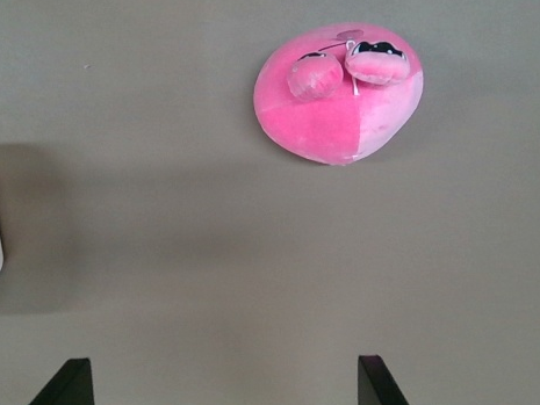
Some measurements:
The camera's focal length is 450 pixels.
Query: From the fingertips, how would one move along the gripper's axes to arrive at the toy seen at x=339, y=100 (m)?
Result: right: 0.095 meters; up: 0.125 meters; forward: 0.291 meters
